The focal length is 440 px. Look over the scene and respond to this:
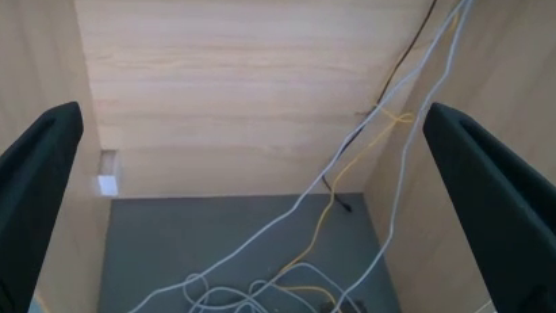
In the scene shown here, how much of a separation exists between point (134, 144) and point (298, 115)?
42.6 centimetres

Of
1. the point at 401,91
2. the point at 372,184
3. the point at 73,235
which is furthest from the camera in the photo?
the point at 372,184

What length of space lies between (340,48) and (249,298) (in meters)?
0.669

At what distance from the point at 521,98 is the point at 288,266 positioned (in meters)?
0.707

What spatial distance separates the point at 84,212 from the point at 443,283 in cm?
80.8

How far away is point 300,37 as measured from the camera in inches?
38.63

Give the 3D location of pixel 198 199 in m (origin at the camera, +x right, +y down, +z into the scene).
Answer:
(-0.237, 0.130, 1.350)

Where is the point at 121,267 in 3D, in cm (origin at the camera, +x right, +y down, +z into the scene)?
(-41.7, 29.6, 119.2)

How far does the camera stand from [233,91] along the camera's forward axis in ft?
3.499

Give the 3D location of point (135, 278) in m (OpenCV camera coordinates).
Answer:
(-0.374, 0.322, 1.185)

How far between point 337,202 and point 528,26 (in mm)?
741

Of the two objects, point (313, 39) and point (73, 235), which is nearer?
point (73, 235)

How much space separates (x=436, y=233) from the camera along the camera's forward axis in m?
1.097

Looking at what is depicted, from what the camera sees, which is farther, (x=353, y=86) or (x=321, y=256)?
(x=321, y=256)

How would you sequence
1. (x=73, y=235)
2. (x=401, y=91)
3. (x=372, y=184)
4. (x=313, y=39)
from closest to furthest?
(x=73, y=235) < (x=313, y=39) < (x=401, y=91) < (x=372, y=184)

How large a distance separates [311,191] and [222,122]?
41.7 centimetres

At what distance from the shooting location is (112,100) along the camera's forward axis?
102.1 centimetres

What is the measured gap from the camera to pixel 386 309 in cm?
126.2

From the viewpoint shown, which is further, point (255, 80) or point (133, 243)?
point (133, 243)

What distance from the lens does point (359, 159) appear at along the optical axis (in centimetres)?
134.0

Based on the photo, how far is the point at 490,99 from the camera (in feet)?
3.013

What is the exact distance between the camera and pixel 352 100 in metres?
1.154

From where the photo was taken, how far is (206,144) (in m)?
1.189
